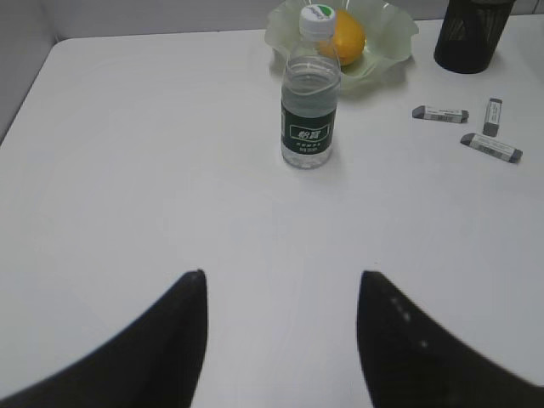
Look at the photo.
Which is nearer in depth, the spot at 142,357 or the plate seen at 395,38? spot at 142,357
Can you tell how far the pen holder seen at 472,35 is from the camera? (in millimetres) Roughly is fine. 561
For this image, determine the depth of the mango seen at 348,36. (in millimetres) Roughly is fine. 570
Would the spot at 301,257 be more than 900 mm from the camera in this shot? no
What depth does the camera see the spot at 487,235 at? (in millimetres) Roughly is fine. 414
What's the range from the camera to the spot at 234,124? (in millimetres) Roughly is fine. 536
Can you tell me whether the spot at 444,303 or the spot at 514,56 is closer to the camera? spot at 444,303
